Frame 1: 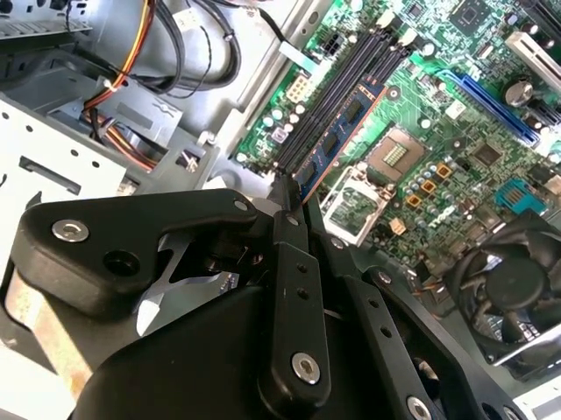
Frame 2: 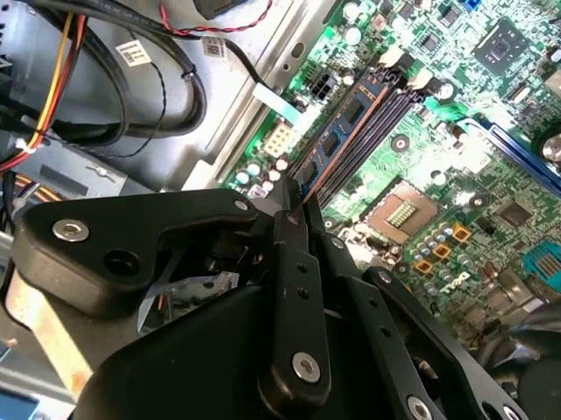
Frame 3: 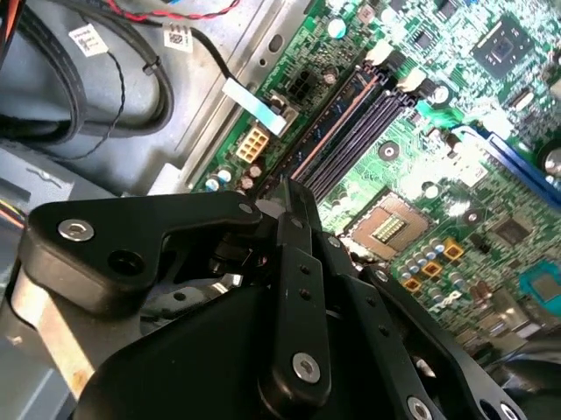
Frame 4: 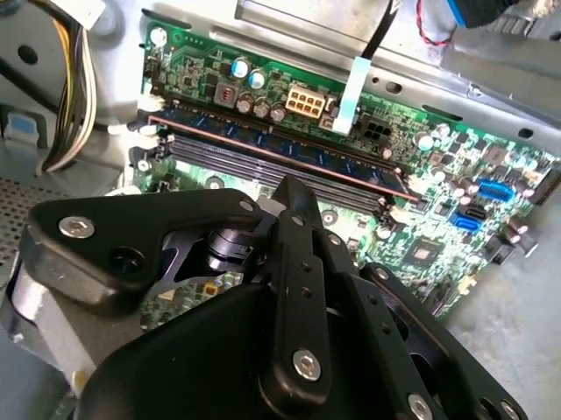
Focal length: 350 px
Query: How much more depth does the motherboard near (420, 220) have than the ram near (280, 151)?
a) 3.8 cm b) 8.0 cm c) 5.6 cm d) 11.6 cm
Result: c
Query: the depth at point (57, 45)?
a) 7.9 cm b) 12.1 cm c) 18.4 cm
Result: c
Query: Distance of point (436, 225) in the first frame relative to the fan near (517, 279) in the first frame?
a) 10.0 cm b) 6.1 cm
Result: a
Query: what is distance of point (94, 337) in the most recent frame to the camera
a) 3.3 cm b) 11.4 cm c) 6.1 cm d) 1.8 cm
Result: c
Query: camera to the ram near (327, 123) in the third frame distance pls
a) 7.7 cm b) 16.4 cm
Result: b
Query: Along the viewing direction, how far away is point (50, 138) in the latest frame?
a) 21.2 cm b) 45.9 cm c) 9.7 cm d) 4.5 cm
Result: a
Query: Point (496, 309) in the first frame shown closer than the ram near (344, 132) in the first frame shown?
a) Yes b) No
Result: b
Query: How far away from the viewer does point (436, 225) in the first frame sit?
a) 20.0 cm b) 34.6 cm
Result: b
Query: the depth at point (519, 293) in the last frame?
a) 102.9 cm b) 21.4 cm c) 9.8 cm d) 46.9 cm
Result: b
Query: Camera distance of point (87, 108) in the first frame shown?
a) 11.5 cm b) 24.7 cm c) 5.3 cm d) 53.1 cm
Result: b
